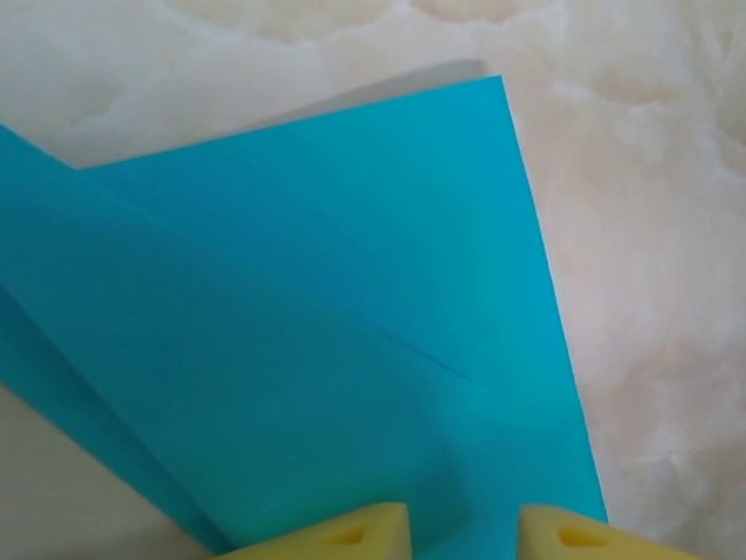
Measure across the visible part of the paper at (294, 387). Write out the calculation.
Actual size ~ 7.9 cm
Edges: (22, 394), (572, 381)
Size in pixels = sqrt((572 - 22)**2 + (394 - 381)**2) = 550 px
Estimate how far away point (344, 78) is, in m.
0.09
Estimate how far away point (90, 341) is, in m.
0.07
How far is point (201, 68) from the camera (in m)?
0.08
